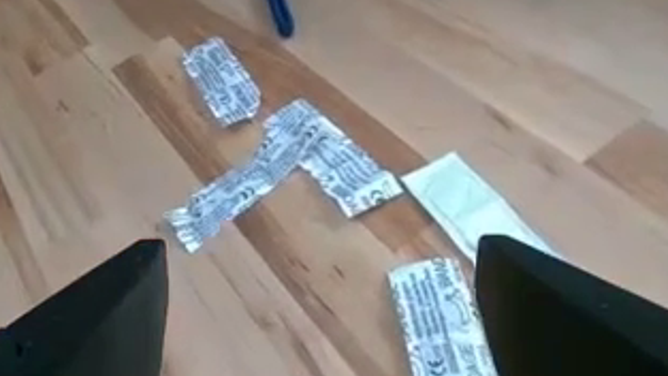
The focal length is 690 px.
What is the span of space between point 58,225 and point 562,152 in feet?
0.802

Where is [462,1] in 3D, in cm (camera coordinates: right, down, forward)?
(7.2, -10.7, 39.9)

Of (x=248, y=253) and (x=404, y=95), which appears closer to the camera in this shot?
(x=248, y=253)

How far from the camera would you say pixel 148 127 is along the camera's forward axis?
1.248 ft

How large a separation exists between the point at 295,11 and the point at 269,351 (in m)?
0.229

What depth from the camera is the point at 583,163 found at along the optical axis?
1.008 ft

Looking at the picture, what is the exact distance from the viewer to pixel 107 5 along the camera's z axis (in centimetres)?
48.0

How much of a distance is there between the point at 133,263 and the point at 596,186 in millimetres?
245

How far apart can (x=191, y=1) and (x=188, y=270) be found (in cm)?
22.3

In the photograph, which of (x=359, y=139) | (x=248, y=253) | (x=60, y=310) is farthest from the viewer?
(x=359, y=139)

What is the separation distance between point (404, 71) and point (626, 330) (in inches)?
11.87

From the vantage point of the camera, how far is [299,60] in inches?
15.42

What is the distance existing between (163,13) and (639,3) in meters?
0.287

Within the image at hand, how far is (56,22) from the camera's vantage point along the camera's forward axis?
0.479m

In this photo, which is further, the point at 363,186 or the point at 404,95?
the point at 404,95

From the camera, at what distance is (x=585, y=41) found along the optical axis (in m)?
0.356

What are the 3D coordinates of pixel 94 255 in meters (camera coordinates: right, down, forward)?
(-0.115, 0.032, 0.327)

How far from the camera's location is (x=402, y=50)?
0.381 m

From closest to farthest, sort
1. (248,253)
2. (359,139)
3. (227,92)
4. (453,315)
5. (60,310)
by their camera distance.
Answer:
(60,310) → (453,315) → (248,253) → (359,139) → (227,92)

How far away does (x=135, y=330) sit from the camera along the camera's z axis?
0.085m

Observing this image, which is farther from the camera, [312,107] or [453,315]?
[312,107]

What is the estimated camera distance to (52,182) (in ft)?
1.203

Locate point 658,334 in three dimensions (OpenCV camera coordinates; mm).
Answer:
(33, 15, 76)
